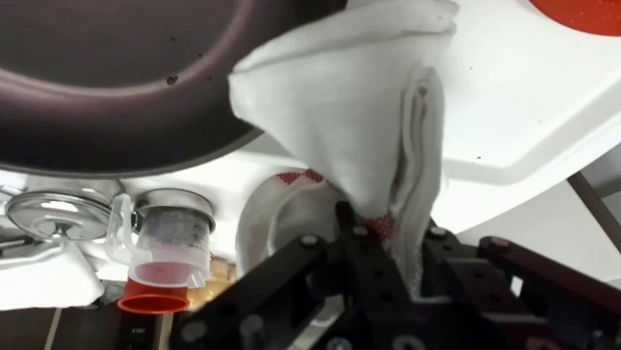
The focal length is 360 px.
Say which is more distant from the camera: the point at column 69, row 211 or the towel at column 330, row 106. Of the pair the point at column 69, row 211 and the towel at column 330, row 106, the one farther out is the point at column 69, row 211.
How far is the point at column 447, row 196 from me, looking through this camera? The point at column 447, row 196 lies at roughly 462 millimetres from the camera.
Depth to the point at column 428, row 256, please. The range from the camera to the point at column 428, row 256 is 124 millimetres.
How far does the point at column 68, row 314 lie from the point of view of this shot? Looking through the camera, the point at column 68, row 314 is about 1420 millimetres away.
